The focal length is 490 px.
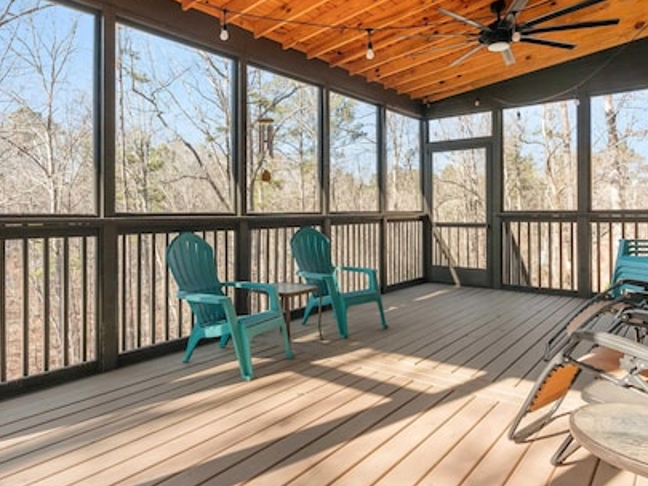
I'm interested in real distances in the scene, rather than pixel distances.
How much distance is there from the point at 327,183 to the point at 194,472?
12.8ft

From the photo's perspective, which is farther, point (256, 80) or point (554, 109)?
point (554, 109)

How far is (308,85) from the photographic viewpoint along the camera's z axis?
219 inches

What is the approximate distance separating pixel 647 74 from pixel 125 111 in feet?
19.2

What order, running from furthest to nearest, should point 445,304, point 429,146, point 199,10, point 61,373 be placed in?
point 429,146 > point 445,304 > point 199,10 > point 61,373

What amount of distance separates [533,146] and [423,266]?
230 cm

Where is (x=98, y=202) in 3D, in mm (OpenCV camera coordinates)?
(-1611, -292, 3397)

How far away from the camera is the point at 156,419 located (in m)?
2.66

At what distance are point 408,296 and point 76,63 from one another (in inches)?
186

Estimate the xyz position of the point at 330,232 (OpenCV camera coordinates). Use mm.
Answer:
(60, -129, 5752)

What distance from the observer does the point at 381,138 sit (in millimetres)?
6735

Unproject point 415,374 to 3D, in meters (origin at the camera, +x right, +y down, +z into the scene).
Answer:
(0.60, 0.88, 3.45)

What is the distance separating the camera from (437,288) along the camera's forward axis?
7.25m

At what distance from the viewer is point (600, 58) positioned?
6.29m

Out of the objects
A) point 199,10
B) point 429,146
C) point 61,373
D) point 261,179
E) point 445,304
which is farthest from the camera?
point 429,146

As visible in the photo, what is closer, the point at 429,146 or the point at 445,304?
the point at 445,304

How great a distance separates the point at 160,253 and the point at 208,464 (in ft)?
11.7

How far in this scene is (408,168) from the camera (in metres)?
7.46

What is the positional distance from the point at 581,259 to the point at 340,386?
4.64 meters

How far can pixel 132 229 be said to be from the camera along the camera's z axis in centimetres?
365

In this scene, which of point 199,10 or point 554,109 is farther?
point 554,109

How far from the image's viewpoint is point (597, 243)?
6544 millimetres

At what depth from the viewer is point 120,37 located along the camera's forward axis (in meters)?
3.92
